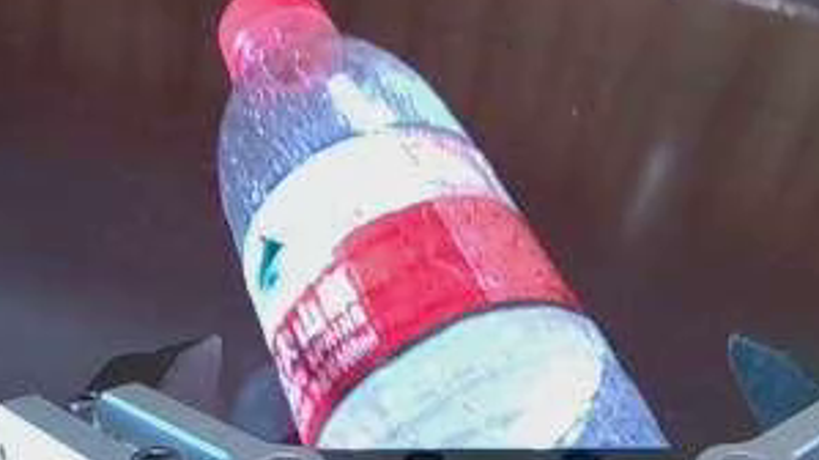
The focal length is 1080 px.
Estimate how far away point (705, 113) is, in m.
0.374
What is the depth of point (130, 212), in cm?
29.4
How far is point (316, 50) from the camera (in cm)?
27.5
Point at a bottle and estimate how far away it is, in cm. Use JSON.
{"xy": [406, 272], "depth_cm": 20.9}
